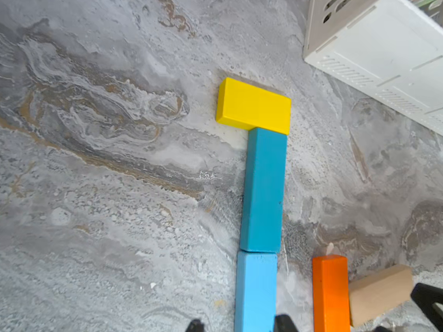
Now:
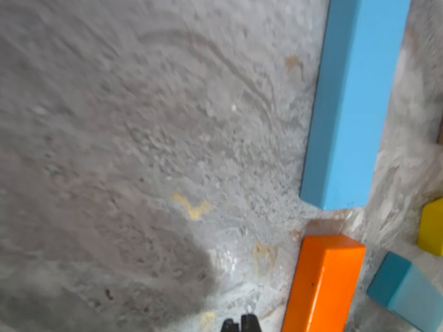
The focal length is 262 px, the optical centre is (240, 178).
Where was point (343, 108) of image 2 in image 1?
[244, 328]
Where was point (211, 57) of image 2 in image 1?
[175, 314]
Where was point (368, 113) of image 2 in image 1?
[261, 325]
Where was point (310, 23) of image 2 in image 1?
[226, 281]
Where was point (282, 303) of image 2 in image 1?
out of view
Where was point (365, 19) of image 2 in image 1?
[249, 283]
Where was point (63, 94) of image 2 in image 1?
out of view
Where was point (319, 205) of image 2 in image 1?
out of view
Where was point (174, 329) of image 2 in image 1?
out of view
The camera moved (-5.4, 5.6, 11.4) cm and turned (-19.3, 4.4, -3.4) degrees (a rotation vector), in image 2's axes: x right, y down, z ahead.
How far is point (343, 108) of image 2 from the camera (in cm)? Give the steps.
In image 1: (244, 328)
Lens distortion: small, but non-square pixels can throw off triangulation
Depth by eye ≈ 9.6 cm
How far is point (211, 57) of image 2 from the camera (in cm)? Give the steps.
In image 1: (175, 314)
Lens distortion: small, but non-square pixels can throw off triangulation
Depth by eye ≈ 8.2 cm
